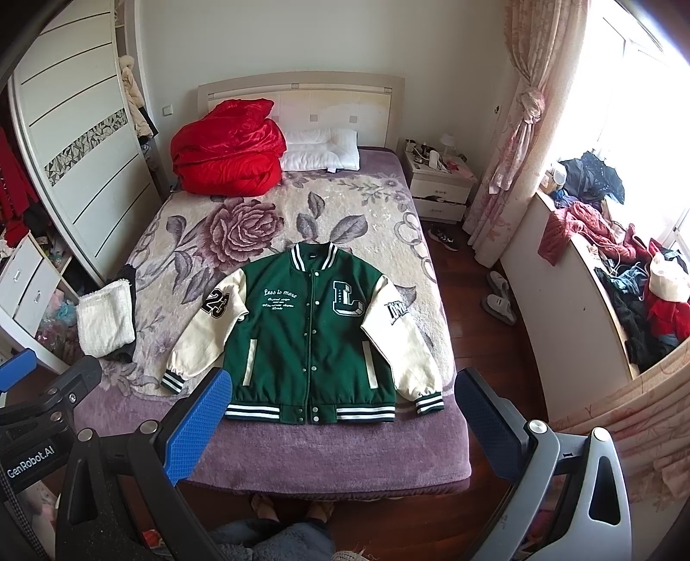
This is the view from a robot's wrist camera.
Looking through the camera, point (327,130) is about 144.6 centimetres away.
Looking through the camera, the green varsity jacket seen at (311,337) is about 79.4 centimetres away.
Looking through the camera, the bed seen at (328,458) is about 59.4 centimetres away.
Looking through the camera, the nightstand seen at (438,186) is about 157.6 centimetres away.
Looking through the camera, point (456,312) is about 139.4 centimetres away.
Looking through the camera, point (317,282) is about 91.6 centimetres away.
